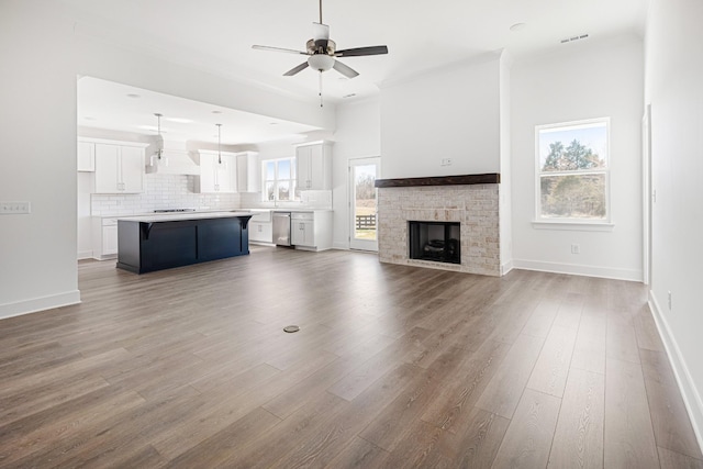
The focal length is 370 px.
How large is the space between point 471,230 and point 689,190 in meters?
3.58

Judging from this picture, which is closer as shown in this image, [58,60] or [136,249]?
[58,60]

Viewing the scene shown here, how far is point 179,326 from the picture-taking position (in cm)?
335

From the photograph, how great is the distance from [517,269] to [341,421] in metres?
4.81

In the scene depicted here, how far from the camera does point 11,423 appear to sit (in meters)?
1.88

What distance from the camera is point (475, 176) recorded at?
547 centimetres

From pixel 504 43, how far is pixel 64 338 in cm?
602

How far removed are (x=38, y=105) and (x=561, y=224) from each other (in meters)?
6.70

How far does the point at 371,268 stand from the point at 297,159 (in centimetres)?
392

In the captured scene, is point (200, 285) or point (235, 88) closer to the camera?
point (200, 285)

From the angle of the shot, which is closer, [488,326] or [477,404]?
[477,404]

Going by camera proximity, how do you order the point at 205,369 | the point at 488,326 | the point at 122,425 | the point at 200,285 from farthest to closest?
the point at 200,285 > the point at 488,326 > the point at 205,369 > the point at 122,425

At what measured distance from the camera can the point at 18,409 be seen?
2010 millimetres

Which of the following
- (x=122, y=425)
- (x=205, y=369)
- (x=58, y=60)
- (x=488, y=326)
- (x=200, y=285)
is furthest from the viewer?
(x=200, y=285)

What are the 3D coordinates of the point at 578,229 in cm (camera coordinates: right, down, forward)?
(332, -8, 537)

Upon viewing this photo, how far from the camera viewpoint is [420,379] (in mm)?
2316

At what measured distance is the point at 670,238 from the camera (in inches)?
106

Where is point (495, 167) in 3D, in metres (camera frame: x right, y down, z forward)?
(2.14, -0.99, 5.43)

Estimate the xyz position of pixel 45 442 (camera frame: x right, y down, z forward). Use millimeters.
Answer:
(-1439, 977, 1724)

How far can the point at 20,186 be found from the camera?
3.70 metres

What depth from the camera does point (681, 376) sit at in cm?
218

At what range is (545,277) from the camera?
528cm

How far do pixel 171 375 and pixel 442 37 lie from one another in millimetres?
4915
